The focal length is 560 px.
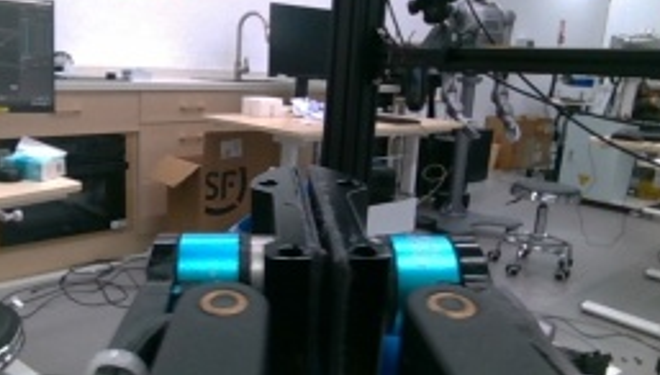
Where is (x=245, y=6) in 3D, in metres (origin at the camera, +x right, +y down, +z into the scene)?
(-0.538, -1.134, 3.460)

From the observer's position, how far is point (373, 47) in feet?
3.56

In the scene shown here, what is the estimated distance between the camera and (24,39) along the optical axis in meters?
1.45

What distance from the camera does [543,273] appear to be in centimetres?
290.9

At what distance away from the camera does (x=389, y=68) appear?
1.09 metres

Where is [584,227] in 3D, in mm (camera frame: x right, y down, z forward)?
(1599, 256, 3820)

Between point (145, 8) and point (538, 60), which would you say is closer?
point (538, 60)

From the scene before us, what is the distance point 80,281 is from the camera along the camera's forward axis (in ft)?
7.40

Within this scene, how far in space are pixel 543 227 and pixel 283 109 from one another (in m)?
1.54

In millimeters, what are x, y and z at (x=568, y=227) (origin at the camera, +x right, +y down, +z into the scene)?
(1494, 255, 3789)

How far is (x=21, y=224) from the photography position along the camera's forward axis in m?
2.16

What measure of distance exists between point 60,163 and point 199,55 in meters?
2.04

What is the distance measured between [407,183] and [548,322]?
34.40 inches

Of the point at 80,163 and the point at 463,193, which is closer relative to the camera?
the point at 80,163

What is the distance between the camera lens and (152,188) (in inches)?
102.33

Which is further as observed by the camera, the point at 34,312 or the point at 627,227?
the point at 627,227

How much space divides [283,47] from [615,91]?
3.17 meters

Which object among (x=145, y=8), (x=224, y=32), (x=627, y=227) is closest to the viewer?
(x=145, y=8)

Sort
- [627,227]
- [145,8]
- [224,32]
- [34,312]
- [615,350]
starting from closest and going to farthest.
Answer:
[34,312] → [615,350] → [145,8] → [224,32] → [627,227]

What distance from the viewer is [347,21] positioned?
3.519 ft

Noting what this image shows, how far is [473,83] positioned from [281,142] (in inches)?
66.57

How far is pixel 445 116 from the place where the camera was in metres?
3.21

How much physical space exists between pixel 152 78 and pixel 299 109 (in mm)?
937
